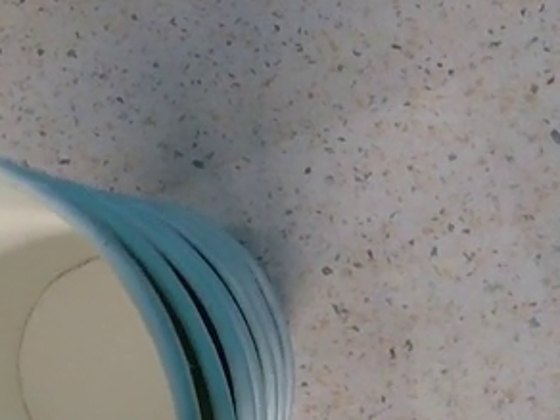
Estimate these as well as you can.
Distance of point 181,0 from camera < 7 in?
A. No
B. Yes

A. No

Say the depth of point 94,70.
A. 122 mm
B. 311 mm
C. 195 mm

B. 311 mm

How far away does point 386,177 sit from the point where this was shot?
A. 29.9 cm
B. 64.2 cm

A. 29.9 cm

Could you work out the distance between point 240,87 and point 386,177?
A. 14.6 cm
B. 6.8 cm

B. 6.8 cm

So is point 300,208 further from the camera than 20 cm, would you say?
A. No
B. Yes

B. Yes

